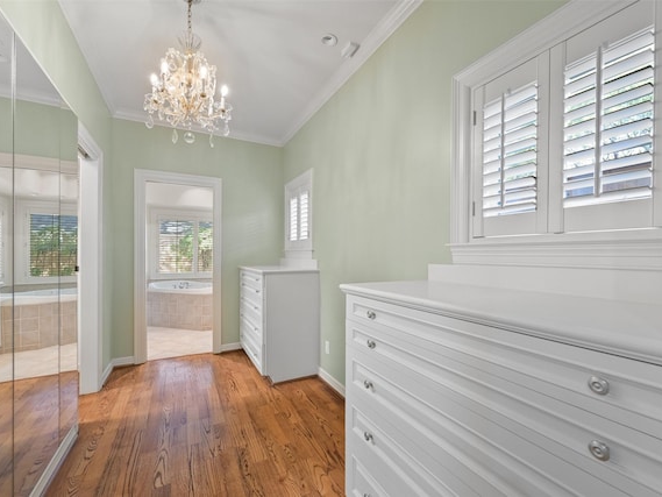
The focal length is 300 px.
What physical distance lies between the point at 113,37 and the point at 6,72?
1.24 meters

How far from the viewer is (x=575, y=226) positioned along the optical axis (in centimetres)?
105

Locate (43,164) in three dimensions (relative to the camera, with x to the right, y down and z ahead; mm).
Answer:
(-1486, -433, 1545)

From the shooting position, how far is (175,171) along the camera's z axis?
3477 mm

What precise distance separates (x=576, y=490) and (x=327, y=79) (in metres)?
2.96

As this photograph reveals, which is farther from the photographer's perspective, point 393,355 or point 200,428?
point 200,428

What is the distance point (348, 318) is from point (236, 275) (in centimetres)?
269

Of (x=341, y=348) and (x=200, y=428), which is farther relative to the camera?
(x=341, y=348)

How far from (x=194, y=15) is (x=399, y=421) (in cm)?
257

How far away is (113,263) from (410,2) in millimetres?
3481

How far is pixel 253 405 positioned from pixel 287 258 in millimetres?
1825

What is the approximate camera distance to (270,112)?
3295 mm

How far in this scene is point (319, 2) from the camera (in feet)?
6.05

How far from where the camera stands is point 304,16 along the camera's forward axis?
1956 mm

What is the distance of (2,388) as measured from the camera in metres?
1.24

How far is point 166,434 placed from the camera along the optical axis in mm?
2033

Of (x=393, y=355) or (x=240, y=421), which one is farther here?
(x=240, y=421)

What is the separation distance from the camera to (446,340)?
0.93m

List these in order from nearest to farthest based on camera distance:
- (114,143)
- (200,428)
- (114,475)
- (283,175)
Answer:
(114,475) < (200,428) < (114,143) < (283,175)

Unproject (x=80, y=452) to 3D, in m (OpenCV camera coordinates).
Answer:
(-1.56, 1.27, 1.86)

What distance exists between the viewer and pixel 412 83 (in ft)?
6.05

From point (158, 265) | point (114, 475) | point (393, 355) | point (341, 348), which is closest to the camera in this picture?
point (393, 355)

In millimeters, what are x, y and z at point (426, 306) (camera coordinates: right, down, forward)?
(313, 191, 982)
